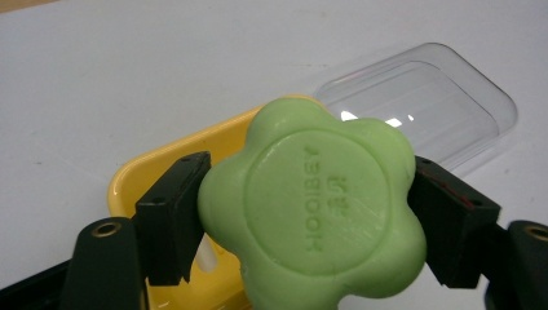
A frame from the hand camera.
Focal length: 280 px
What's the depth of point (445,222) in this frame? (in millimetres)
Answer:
76 millimetres.
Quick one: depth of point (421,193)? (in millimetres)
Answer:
85 millimetres.
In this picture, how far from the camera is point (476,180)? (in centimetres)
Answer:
29.1 centimetres.
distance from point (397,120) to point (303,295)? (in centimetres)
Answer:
31.2 centimetres.
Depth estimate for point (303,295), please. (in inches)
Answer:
2.6 inches.
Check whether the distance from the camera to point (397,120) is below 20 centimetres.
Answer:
No.
